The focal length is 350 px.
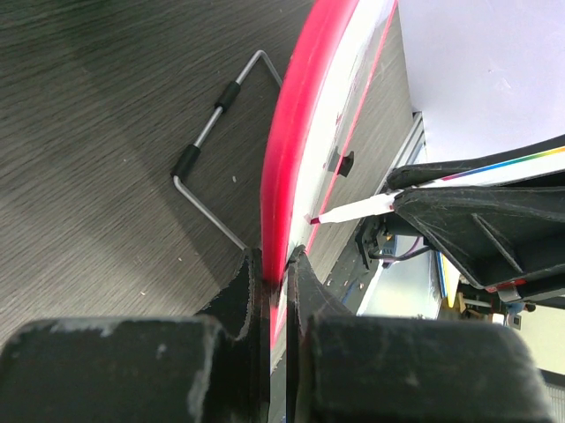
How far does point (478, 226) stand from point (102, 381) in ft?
0.61

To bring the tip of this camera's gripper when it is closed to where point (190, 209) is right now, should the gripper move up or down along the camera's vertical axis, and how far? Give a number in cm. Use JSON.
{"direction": "up", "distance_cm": 2.1}

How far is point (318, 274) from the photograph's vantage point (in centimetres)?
41.5

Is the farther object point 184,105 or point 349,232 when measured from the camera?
point 349,232

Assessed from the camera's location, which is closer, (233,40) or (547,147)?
(547,147)

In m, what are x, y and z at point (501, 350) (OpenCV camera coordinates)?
(0.021, 0.013, 0.032)

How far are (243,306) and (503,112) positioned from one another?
751mm

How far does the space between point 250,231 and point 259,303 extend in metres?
0.22

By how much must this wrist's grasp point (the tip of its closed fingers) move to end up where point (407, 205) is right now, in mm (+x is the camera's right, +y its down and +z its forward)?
(63, -22, 18)

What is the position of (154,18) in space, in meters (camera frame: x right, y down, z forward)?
(-0.083, -0.125, 0.220)

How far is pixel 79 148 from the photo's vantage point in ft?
0.62

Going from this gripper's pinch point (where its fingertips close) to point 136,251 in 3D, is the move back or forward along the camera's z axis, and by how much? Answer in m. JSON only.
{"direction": "forward", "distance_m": 0.070}

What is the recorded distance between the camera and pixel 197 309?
26.2cm

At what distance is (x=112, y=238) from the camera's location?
20.6 centimetres

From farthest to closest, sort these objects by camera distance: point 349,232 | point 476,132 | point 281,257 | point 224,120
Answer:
1. point 476,132
2. point 349,232
3. point 224,120
4. point 281,257

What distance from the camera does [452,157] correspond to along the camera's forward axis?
77.9 cm

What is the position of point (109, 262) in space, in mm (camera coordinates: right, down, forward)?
(-104, 29, 205)

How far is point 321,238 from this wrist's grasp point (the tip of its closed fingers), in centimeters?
27.2

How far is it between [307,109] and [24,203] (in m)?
0.17

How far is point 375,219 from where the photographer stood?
53.2 cm

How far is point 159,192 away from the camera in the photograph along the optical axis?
23.0cm

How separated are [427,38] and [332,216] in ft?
1.97

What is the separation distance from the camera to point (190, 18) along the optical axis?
0.796 ft

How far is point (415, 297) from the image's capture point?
0.78 metres

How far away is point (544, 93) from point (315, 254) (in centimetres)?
53.8

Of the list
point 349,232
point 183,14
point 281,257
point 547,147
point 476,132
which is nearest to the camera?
point 281,257

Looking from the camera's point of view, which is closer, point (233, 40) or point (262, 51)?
point (233, 40)
